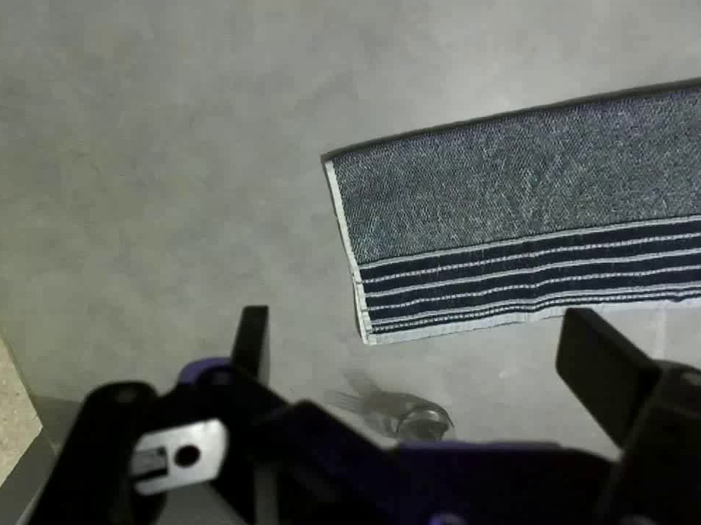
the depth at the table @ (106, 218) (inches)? 24.0 inches from the camera.
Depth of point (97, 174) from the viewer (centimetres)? 58.4 centimetres from the camera.
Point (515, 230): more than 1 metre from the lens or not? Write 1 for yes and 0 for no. 0
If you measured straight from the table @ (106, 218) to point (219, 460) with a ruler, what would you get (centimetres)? 56.5 centimetres or so.
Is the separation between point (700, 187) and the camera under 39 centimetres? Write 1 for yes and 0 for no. 0
